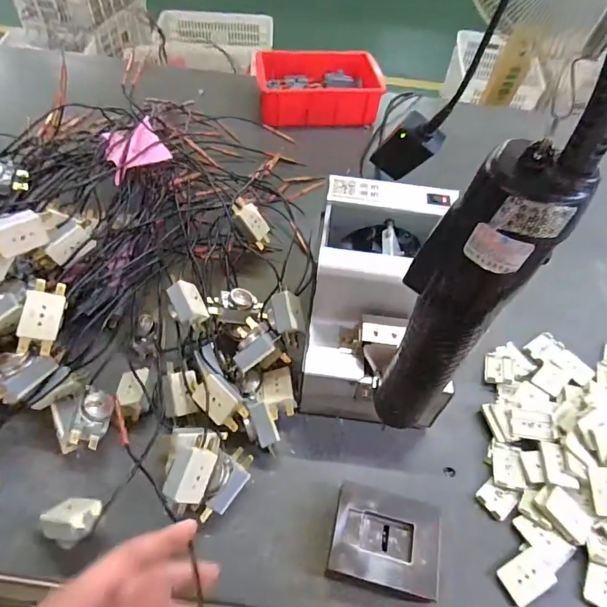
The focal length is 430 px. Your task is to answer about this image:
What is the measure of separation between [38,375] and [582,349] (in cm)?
53.1

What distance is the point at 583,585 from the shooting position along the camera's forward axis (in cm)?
33.4

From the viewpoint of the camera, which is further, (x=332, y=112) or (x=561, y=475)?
(x=332, y=112)

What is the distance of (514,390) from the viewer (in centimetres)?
42.9

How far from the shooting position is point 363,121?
70.2 cm

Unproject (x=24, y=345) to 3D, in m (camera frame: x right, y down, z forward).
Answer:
(-0.220, 0.033, 0.340)

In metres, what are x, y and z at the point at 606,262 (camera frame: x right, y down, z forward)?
(0.390, -0.053, 0.553)

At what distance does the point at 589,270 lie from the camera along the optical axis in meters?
0.541

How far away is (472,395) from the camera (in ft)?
1.426

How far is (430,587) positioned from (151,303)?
0.345 m

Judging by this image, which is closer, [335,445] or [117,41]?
[335,445]

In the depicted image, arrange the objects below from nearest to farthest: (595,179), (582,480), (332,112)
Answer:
1. (595,179)
2. (582,480)
3. (332,112)

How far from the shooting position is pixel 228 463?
1.143ft

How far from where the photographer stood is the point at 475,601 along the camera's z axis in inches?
12.93

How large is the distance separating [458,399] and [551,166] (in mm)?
327

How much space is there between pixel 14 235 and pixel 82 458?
0.198 meters

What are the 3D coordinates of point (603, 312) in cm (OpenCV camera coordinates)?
(35.1, 1.0, 50.2)

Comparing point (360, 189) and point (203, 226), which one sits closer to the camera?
point (360, 189)

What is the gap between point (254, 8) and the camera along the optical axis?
2227 mm

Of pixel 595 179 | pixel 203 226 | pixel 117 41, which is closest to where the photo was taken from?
pixel 595 179

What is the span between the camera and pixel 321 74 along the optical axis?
2.442ft

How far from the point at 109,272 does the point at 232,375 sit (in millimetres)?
161

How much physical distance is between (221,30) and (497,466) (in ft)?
7.072
